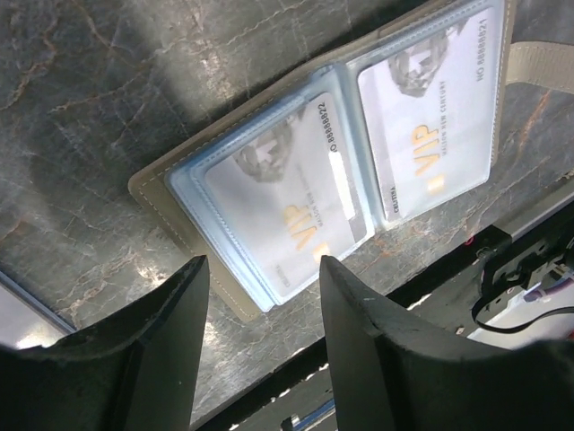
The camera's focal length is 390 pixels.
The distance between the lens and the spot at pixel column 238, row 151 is 0.130 m.
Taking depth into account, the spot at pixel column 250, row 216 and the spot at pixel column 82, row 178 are 0.059 m apart.
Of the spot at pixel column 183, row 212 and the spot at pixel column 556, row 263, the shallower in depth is the spot at pixel column 183, row 212.
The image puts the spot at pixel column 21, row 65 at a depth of 0.098 m.
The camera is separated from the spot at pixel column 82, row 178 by 0.122 m.
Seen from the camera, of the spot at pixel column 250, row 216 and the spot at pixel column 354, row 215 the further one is the spot at pixel column 354, row 215.
